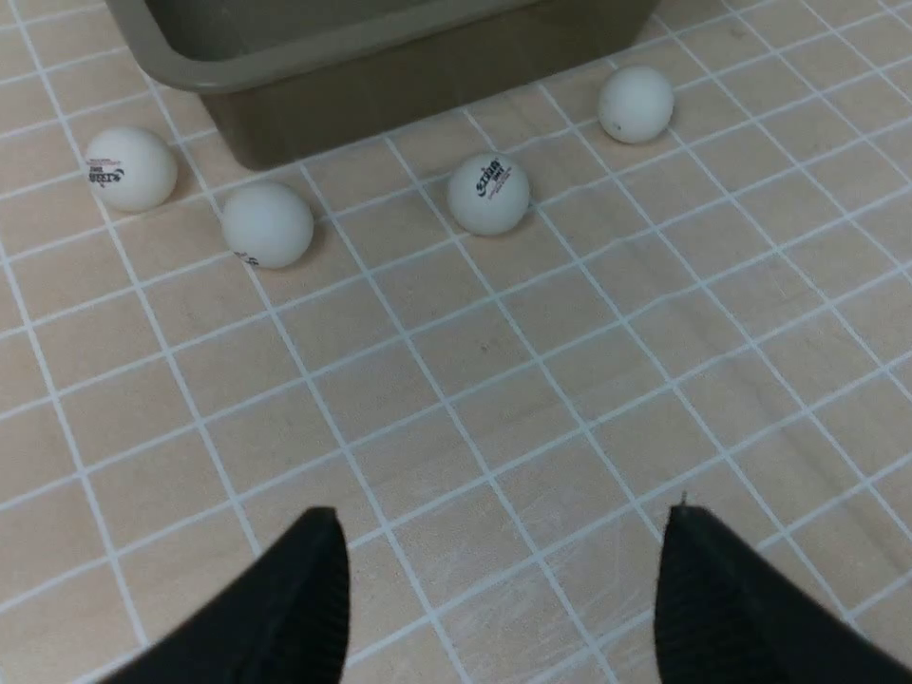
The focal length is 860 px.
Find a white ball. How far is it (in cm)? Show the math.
Position in the image: (129, 160)
Endpoints: (128, 126), (136, 211)
Size in pixels = sqrt((136 - 128)^2 + (211 - 126)^2) = 85 px
Real size: about 3.8 cm
Distance = focal length * real size / size in pixels = 860 * 3.8 / 85 = 38.4 cm
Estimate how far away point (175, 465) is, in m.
0.350
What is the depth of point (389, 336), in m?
0.391
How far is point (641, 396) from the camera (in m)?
0.388
